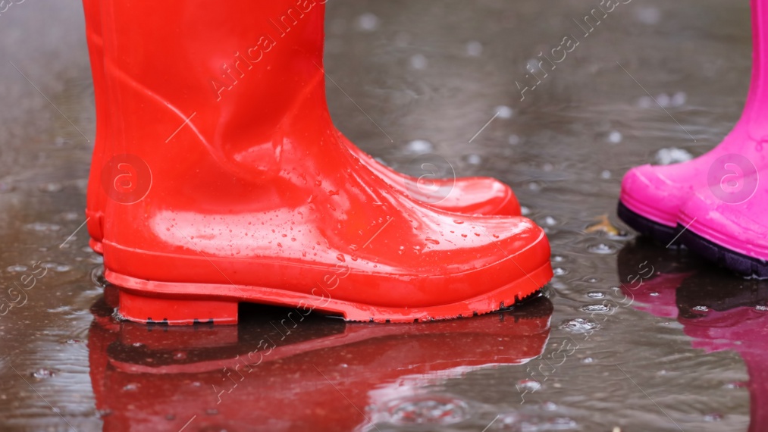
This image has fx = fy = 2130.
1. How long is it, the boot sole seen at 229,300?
I'd say 0.27 meters.
